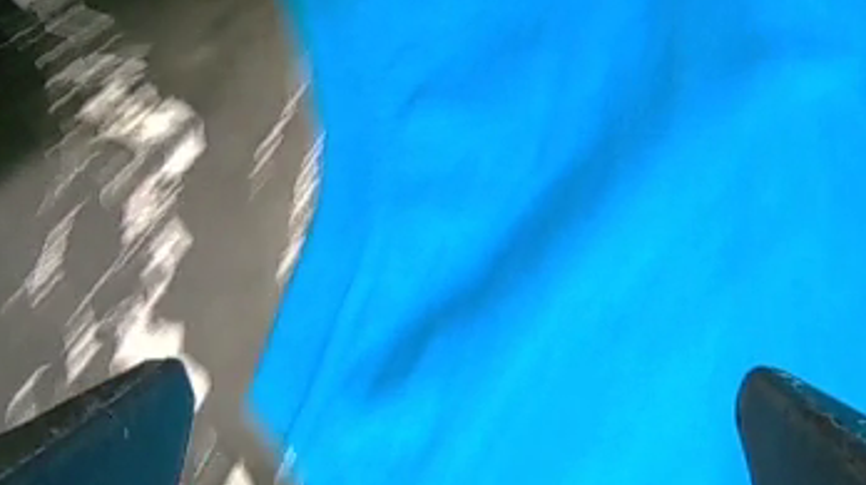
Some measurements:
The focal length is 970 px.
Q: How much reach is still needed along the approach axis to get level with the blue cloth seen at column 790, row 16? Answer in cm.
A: 10.7
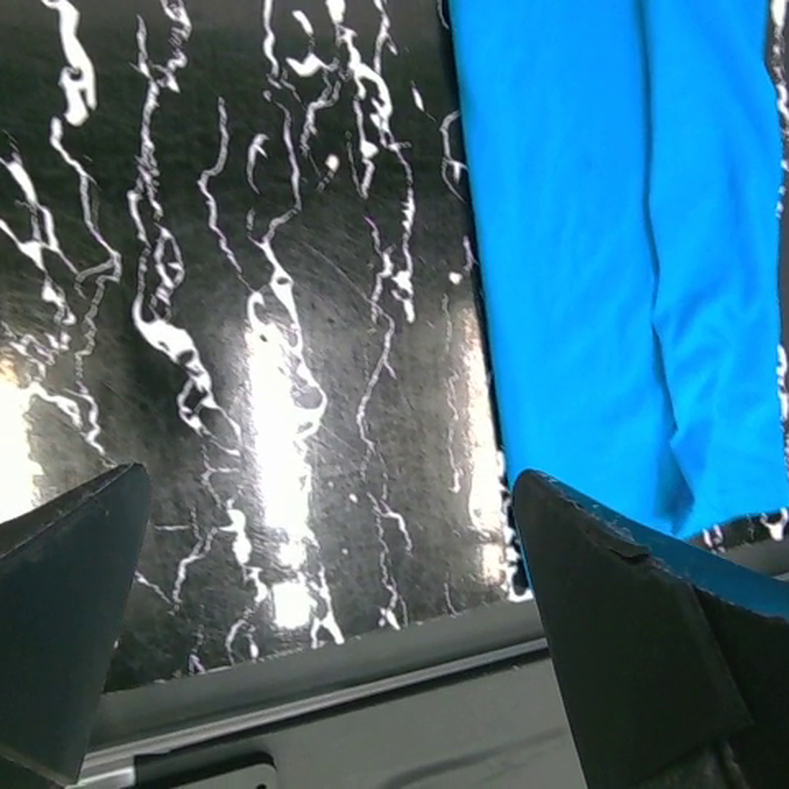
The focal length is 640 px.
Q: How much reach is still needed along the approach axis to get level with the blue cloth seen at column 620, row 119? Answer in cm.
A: 28.6
